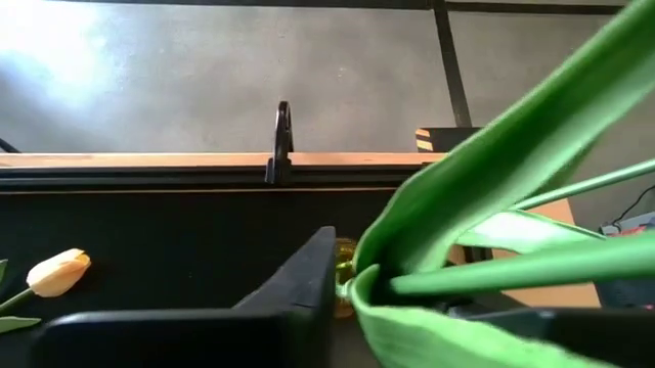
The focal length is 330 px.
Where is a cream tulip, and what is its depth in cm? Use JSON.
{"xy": [53, 276], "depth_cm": 29.0}
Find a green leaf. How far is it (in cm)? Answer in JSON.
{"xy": [12, 323], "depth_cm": 28.6}
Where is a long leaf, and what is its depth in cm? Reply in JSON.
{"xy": [498, 167], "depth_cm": 7.4}
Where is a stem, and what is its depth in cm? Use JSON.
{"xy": [26, 292], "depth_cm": 30.1}
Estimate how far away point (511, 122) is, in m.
0.069
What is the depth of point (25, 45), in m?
1.473
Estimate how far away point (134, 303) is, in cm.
30.9
